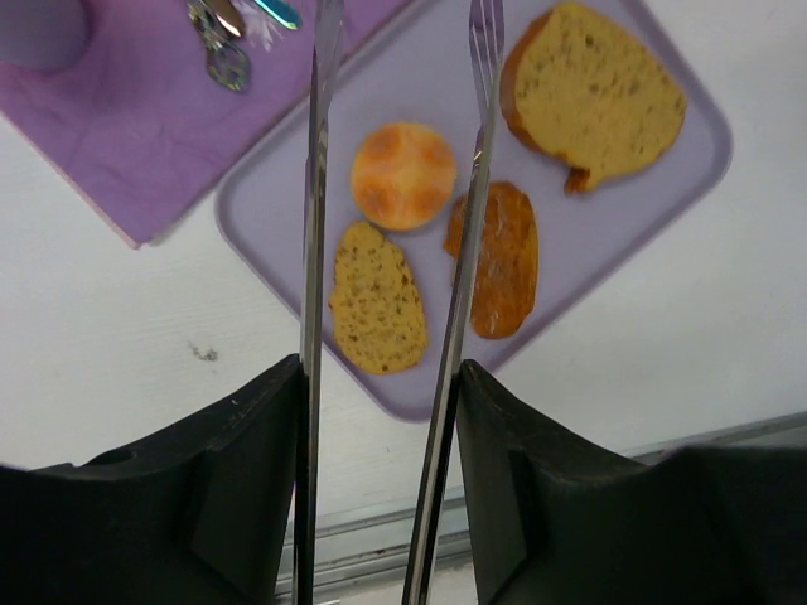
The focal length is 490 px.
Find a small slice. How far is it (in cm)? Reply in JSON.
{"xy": [376, 301], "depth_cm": 32.2}
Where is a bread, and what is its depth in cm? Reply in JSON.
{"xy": [404, 174], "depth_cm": 29.6}
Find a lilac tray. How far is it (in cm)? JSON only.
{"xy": [271, 202], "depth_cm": 32.9}
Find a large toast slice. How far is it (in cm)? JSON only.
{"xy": [593, 95], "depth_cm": 30.8}
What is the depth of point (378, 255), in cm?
32.3
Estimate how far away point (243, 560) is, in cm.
9.4
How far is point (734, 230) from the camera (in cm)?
35.3
